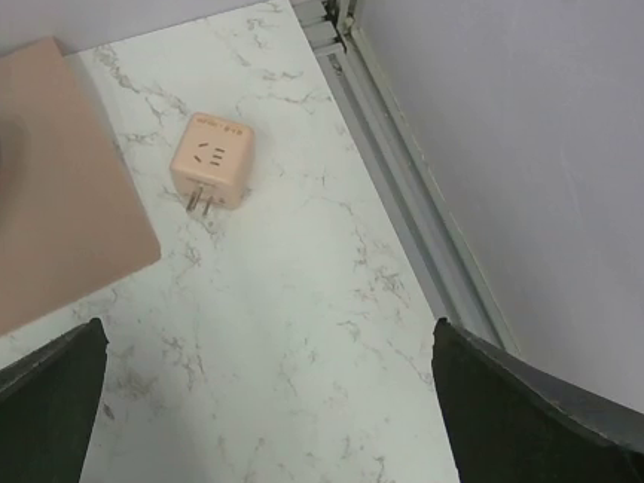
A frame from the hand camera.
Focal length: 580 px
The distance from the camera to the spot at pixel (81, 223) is 0.488 m.
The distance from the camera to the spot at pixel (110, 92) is 0.543 m.
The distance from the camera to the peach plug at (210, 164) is 0.464 m.
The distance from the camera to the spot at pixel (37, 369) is 0.104 m.
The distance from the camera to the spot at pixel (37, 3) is 0.485 m.
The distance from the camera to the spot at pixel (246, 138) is 0.475 m.
